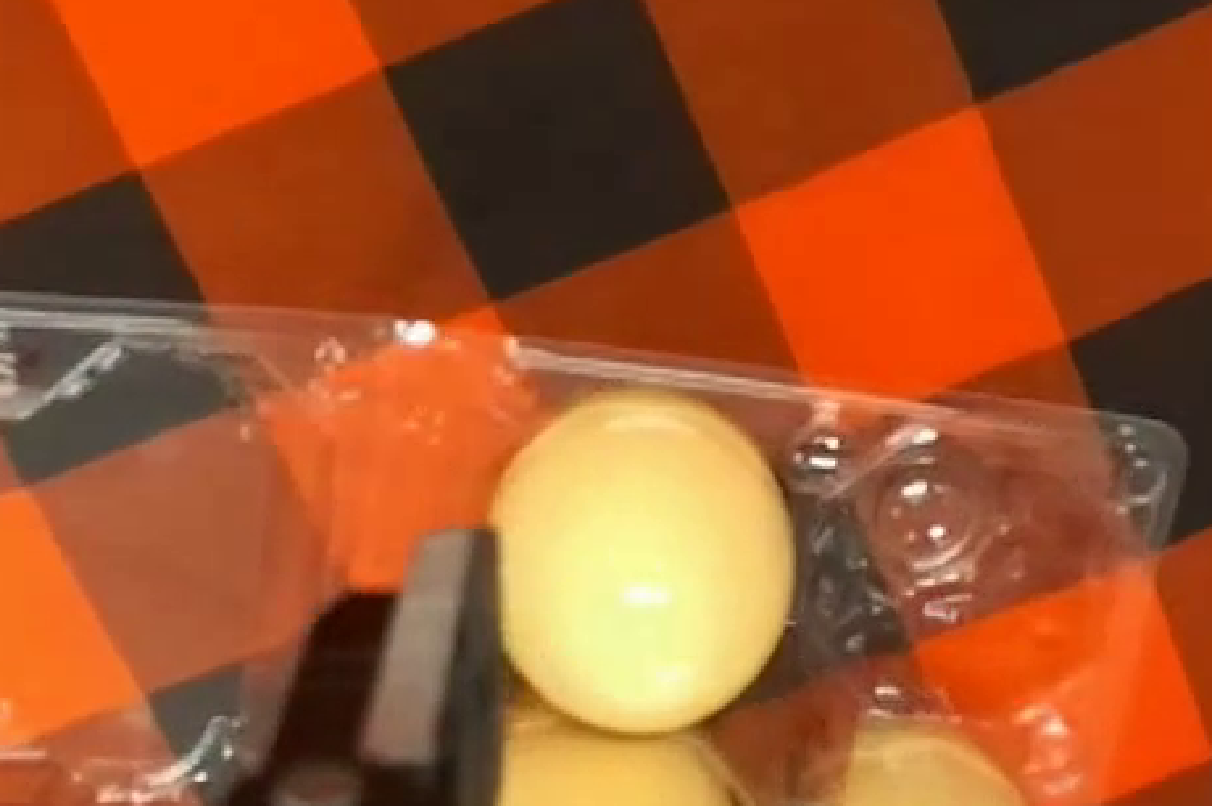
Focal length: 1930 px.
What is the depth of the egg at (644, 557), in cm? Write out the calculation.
Physical size ≈ 4.8 cm
Edge pixels: (627, 390), (663, 730)
Size in the image = √((663 - 627)² + (730 - 390)²) = 342 px
Depth = focal length × physical size / size in the image = 1930 × 4.8 / 342 = 27.1 cm
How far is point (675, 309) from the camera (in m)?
0.30
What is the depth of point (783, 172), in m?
0.30
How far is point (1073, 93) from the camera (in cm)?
29.4
